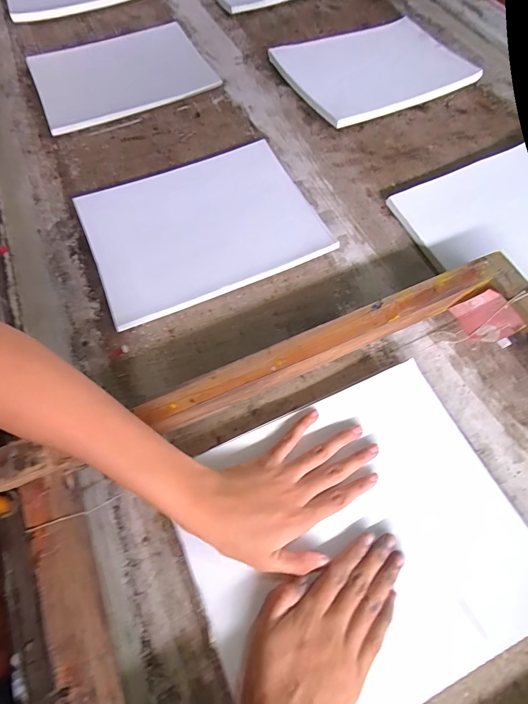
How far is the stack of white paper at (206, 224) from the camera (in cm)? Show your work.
Edge pixels: (96, 268), (305, 197)
True size ≈ 28.5 cm
Size in the image = √((305 - 96)² + (268 - 197)²) = 221 px
Focal length ≈ 360 px
Depth = focal length × true size / size in the image = 360 × 28.5 / 221 = 46.4 cm
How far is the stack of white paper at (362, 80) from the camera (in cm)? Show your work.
Edge pixels: (268, 50), (482, 73)
True size ≈ 36.0 cm
Size in the image = √((482 - 268)² + (73 - 50)²) = 215 px
Depth = focal length × true size / size in the image = 360 × 36.0 / 215 = 60.3 cm
